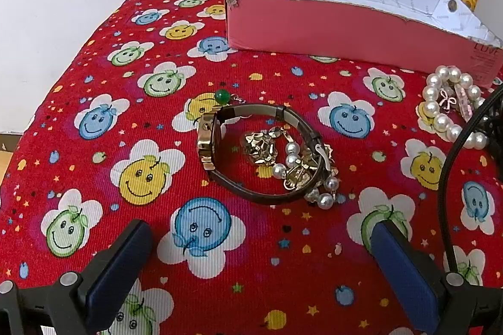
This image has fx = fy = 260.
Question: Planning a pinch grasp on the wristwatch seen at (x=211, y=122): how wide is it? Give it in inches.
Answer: Just about 2.5 in.

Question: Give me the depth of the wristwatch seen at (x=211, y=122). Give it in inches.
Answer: Close to 5.1 in.

